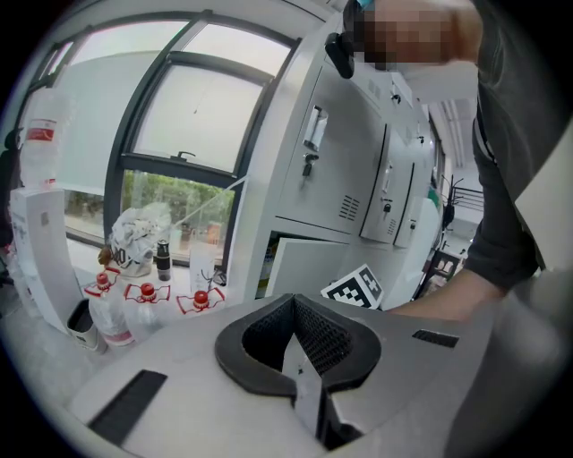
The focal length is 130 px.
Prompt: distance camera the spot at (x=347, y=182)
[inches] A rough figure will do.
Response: The spot at (x=347, y=182) appears at a camera distance of 13 in.

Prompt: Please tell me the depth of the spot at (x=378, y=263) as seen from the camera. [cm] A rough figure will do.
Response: In camera coordinates, the spot at (x=378, y=263) has a depth of 52 cm.

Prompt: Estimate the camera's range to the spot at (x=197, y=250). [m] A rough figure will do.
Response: The spot at (x=197, y=250) lies at roughly 0.62 m from the camera.

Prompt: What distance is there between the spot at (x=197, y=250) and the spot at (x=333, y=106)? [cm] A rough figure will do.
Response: The segment joining the spot at (x=197, y=250) and the spot at (x=333, y=106) has a length of 81 cm.

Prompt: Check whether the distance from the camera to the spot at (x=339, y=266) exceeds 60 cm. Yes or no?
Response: No

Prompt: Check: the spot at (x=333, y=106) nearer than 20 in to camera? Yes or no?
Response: Yes

